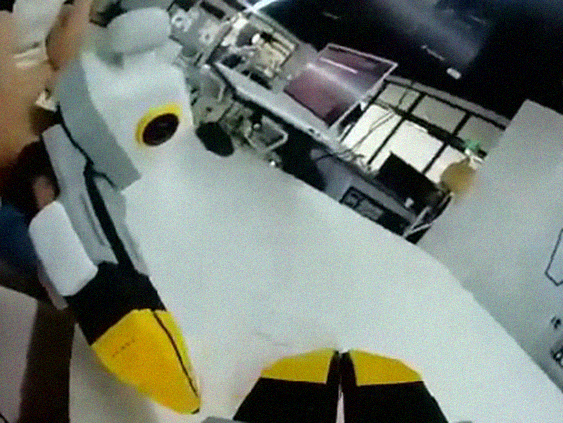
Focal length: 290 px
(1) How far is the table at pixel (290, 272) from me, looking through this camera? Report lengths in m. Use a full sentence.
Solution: The z-distance from the camera to the table at pixel (290, 272) is 0.33 m.
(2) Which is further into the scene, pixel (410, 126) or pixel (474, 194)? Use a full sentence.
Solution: Of pixel (410, 126) and pixel (474, 194), the camera is farther from pixel (410, 126).
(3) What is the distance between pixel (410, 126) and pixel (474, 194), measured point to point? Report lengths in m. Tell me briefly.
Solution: Pixel (410, 126) and pixel (474, 194) are 1.95 m apart.
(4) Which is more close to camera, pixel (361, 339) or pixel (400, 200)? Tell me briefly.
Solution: Depth-wise, of pixel (361, 339) and pixel (400, 200), the nearer is pixel (361, 339).
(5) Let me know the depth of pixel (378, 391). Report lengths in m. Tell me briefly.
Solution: The image puts pixel (378, 391) at a depth of 0.08 m.
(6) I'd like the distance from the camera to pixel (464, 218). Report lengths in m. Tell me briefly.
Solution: The image puts pixel (464, 218) at a depth of 2.48 m.
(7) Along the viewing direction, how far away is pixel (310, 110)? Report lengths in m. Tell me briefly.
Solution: In camera coordinates, pixel (310, 110) has a depth of 0.72 m.
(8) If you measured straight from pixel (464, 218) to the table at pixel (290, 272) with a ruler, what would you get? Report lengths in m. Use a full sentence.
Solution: The distance from pixel (464, 218) to the table at pixel (290, 272) is 2.77 m.
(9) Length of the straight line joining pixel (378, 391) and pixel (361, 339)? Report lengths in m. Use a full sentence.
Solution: A straight line from pixel (378, 391) to pixel (361, 339) would be 0.24 m long.
